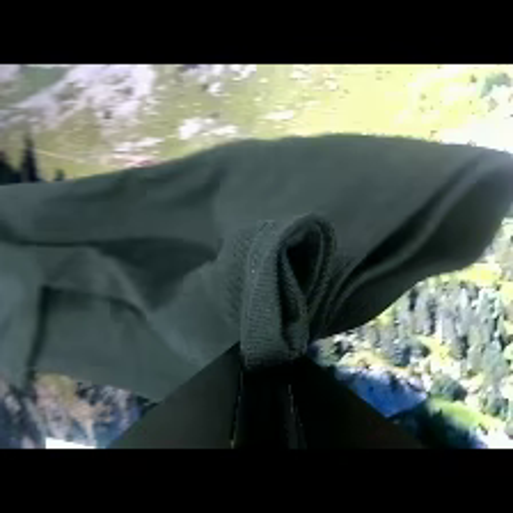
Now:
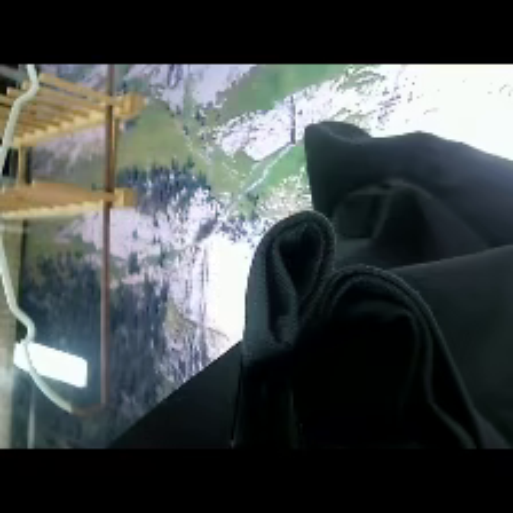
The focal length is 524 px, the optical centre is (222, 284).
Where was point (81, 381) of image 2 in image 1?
out of view
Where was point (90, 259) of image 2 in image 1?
out of view
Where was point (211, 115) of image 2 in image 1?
out of view
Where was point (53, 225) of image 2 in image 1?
out of view
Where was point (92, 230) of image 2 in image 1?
out of view
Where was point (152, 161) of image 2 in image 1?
out of view
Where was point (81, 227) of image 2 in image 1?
out of view
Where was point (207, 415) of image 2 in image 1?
on the gripper
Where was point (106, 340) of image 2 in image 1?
out of view
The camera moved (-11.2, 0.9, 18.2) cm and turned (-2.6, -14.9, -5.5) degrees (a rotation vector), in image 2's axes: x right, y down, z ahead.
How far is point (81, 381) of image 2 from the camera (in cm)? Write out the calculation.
Same point in image 1: out of view, so can't triangulate
Depth: about 64.6 cm
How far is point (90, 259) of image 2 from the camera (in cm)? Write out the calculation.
Same point in image 1: out of view, so can't triangulate
Depth: about 64.2 cm
